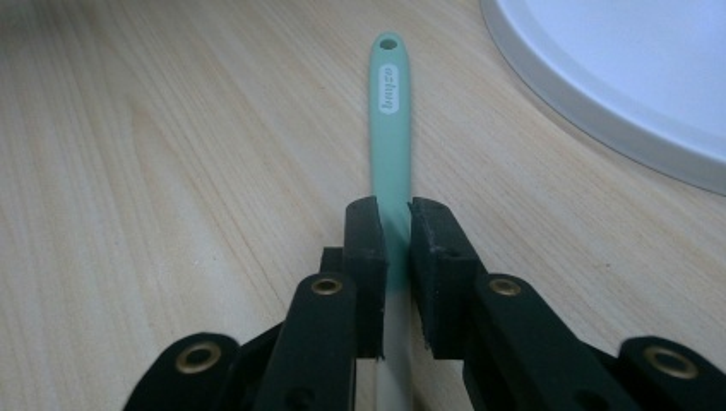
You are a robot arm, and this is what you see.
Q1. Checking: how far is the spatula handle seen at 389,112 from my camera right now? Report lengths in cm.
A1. 13.1 centimeters

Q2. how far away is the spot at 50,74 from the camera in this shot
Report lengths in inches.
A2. 6.2 inches

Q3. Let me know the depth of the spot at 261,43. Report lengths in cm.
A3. 16.0 centimeters

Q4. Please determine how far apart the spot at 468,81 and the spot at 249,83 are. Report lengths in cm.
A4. 8.7 centimeters

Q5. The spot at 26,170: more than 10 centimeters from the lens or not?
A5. yes

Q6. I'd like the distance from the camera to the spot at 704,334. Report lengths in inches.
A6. 3.9 inches

